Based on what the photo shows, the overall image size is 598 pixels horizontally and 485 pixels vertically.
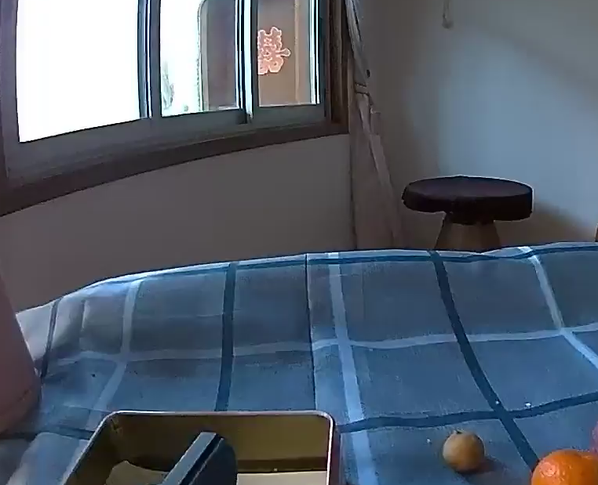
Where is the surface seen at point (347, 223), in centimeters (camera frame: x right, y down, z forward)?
(25.9, -10.1, 260.9)

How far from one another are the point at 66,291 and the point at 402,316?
42.06 inches

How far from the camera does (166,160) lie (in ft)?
4.925

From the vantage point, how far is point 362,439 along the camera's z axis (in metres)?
0.294

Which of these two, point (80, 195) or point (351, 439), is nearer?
point (351, 439)

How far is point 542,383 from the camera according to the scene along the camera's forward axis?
328mm

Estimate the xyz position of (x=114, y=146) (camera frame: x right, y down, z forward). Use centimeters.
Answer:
(-57.1, -29.8, 137.7)

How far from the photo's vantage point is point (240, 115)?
1.933m

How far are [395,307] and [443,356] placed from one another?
2.78 inches

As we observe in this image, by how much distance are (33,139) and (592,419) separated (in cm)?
132.2

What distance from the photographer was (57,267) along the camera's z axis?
117.3 centimetres

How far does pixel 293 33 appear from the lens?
227.4 centimetres

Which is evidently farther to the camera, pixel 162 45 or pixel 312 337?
pixel 162 45

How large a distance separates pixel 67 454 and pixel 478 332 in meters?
0.359

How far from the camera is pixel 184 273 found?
48.9cm

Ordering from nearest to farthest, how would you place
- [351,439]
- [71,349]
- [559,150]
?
[351,439] < [71,349] < [559,150]

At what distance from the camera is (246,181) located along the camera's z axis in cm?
187.2

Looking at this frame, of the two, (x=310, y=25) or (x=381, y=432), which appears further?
(x=310, y=25)

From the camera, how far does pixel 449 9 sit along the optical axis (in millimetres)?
2346

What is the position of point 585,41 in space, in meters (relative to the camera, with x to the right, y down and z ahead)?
(1.376, -1.092, 2.006)

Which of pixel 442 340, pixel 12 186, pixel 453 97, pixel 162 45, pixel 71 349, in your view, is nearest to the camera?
pixel 442 340

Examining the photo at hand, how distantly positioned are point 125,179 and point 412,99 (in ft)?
5.836

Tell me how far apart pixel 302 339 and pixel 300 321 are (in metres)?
0.021
